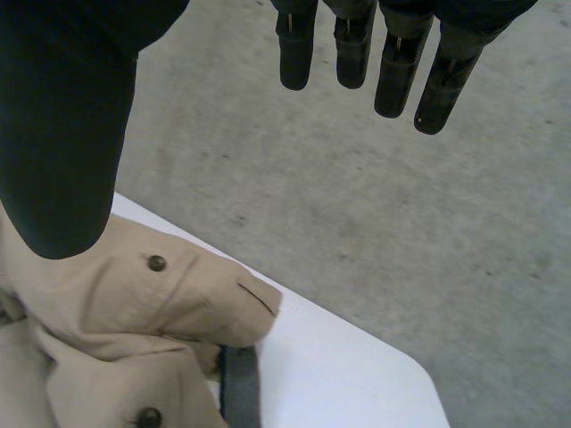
* **the spot at pixel <389, 230> → the spot at pixel <286, 104> length (cm):** 28.6
* **less depth (the spot at pixel <187, 174> vs the spot at pixel <275, 411>):** spot at pixel <275, 411>
* **the spot at pixel <286, 104> camera distance (cm):** 61.2
